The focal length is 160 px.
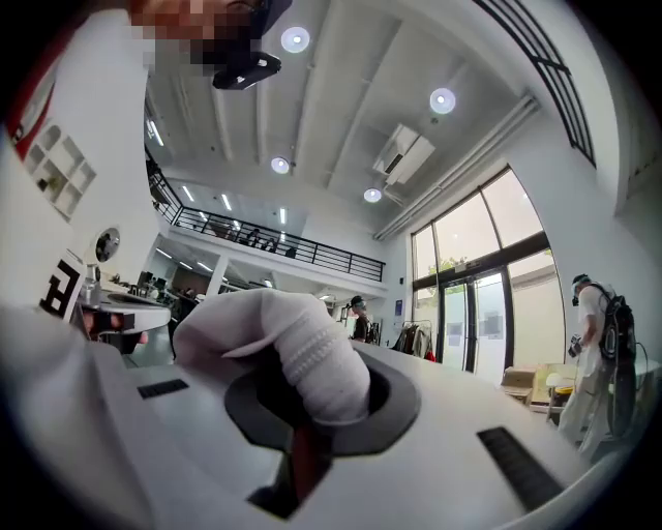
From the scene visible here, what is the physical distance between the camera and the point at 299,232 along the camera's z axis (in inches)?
300.27

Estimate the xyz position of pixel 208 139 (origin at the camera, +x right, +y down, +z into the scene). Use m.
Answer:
(-4.773, -4.841, 4.068)

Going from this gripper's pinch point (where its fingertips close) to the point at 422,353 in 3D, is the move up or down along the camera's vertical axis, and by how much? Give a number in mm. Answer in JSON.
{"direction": "down", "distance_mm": 1955}

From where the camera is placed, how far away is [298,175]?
561.7 cm

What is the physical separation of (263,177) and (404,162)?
5.21 m

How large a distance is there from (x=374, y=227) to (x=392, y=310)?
3400 millimetres

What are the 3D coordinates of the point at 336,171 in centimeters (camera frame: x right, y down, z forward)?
(17.3, -333.7, 509.5)

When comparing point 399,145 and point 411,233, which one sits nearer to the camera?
point 399,145

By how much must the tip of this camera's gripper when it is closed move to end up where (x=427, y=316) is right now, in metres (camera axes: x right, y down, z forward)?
(2.547, 1.325, 3.530)

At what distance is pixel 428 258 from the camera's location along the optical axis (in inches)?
162.92

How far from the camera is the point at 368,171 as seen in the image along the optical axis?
15.720 ft

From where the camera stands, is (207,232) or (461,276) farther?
(207,232)

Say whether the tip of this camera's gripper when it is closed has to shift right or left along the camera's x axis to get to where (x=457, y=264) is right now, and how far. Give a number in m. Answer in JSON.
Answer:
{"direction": "right", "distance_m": 3.046}

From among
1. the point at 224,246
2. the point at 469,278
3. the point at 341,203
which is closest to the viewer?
the point at 469,278

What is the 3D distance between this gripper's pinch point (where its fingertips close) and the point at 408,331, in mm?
4306

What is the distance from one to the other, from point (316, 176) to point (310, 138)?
153.1 cm

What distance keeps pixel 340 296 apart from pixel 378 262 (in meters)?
2.15

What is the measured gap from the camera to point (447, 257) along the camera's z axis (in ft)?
11.48

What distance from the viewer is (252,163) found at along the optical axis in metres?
5.26

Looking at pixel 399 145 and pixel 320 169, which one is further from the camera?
pixel 320 169

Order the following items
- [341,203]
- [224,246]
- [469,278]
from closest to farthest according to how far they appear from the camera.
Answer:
1. [469,278]
2. [224,246]
3. [341,203]

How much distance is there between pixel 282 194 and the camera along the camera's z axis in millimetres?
5739

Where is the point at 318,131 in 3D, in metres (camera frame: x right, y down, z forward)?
(-0.424, -4.070, 3.928)

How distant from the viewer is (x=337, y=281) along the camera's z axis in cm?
503.6

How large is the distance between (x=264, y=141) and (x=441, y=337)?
7.88m

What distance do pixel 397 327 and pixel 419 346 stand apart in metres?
1.19

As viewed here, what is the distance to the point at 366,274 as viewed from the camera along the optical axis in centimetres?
560.7
